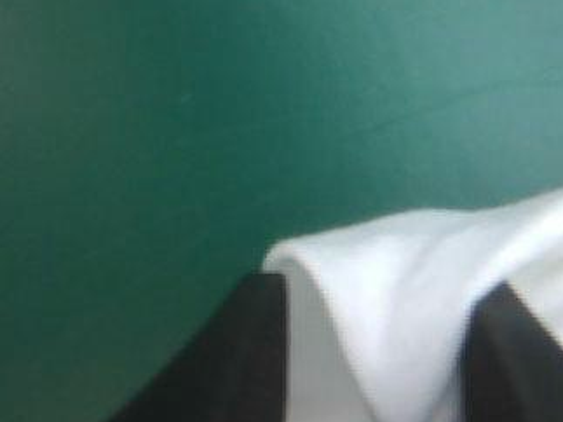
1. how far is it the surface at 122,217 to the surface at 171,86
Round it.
Just about 3 cm.
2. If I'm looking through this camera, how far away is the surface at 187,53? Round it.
Roughly 21 cm from the viewpoint.
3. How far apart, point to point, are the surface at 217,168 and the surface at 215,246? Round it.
Estimated: 2 cm.
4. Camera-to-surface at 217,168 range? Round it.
The surface at 217,168 sits about 21 cm away.
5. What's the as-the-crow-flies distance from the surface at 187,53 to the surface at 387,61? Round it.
Best guess: 5 cm.
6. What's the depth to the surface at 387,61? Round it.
I'd say 20 cm.
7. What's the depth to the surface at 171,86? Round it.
It's roughly 21 cm from the lens.
